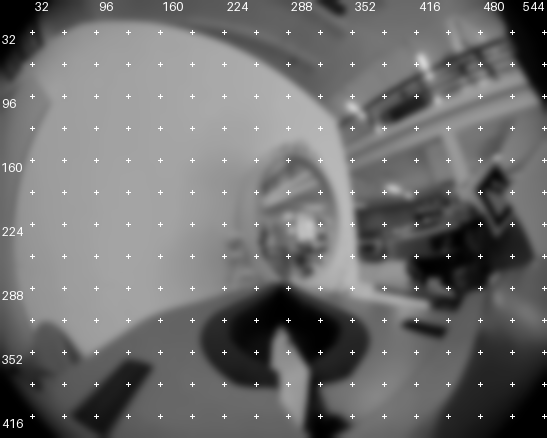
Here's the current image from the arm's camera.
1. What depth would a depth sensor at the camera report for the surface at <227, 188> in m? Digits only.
0.474
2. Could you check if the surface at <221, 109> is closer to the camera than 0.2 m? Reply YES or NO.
NO
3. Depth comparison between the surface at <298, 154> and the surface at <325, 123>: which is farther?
surface at <325, 123>
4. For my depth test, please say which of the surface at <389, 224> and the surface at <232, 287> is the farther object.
surface at <389, 224>
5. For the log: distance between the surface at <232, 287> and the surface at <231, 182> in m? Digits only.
0.372
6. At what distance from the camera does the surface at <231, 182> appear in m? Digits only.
0.481
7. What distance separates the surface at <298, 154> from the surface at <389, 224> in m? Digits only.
6.609
